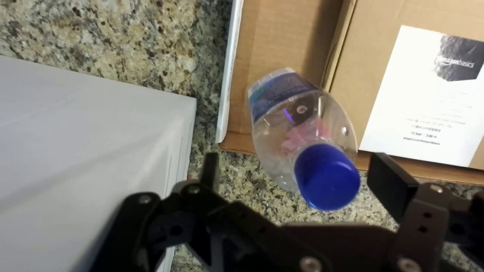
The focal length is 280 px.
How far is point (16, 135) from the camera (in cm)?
13.8
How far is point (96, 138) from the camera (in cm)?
15.6
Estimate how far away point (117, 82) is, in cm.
29.0
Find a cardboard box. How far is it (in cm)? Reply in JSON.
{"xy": [289, 27], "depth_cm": 27.9}
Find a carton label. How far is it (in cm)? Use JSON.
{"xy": [425, 125], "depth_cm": 29.0}
